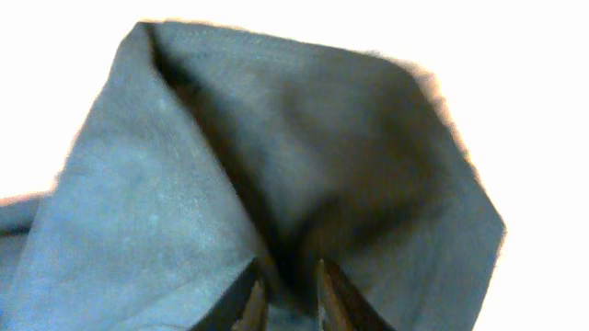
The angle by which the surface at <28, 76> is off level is 0°.
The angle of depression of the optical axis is 72°.
